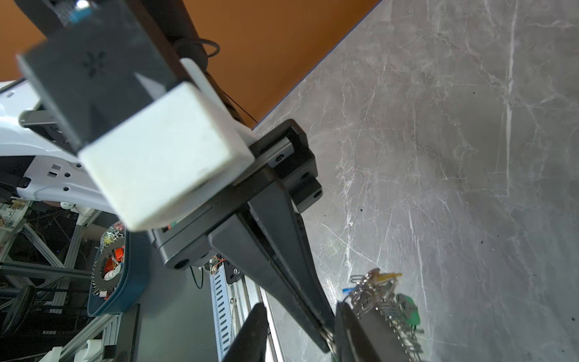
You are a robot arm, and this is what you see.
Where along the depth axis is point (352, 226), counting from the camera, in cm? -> 38.6 cm
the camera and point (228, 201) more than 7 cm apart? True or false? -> true
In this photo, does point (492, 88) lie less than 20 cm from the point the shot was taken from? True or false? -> false
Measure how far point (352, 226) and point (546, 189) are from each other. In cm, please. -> 23.9 cm
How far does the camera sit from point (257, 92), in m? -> 0.675 m
